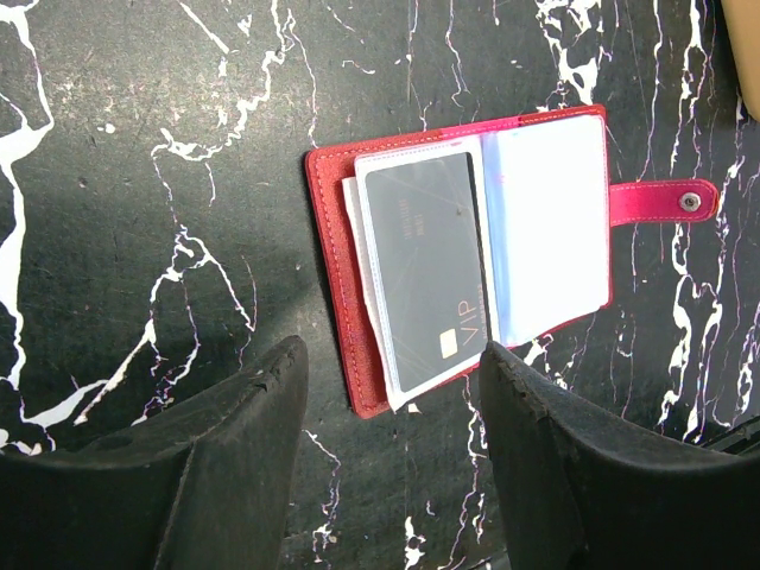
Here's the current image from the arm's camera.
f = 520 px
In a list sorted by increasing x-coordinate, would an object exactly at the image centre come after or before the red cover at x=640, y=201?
before
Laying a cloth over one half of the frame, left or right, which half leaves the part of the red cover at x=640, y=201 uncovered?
left
